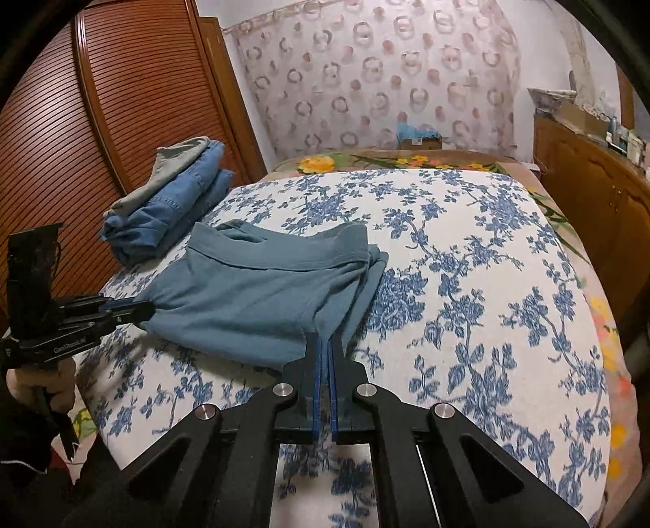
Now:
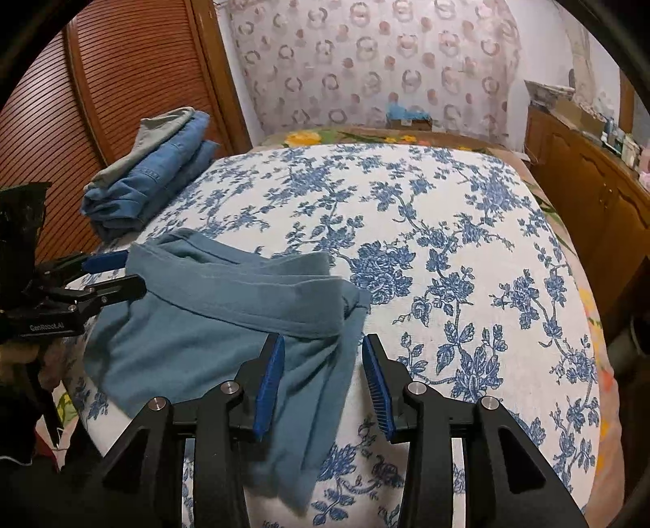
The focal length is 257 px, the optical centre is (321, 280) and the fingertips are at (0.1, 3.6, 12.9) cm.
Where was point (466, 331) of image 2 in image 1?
[476, 352]
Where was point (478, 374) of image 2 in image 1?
[488, 392]
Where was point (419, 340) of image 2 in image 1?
[431, 362]
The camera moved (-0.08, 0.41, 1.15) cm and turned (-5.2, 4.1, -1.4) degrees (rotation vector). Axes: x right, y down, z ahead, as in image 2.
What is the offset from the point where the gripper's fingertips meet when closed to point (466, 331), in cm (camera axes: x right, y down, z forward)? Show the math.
In image 1: (476, 352)
Lens distortion: too large to triangulate
Depth by eye ≈ 14.4 cm
Right of the camera ≈ 9.4 cm
Down from the camera ≈ 3.3 cm
From the fingertips = (right, down, depth) - fingertips = (9.4, 3.3, 14.4) - (0.1, 3.6, 12.9) = (9.3, -0.3, 1.5) cm
Is that point where the fingertips would close? no
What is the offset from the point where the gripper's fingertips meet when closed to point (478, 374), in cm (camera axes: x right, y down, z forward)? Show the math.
In image 1: (488, 392)
Lens distortion: too large to triangulate
Depth by eye ≈ 12.3 cm
Right of the camera ≈ 9.3 cm
Down from the camera ≈ 5.5 cm
From the fingertips = (right, down, depth) - fingertips = (9.3, 5.5, 12.3) - (0.1, 3.6, 12.9) = (9.2, 1.9, -0.6) cm
Is that point where the fingertips would close? no
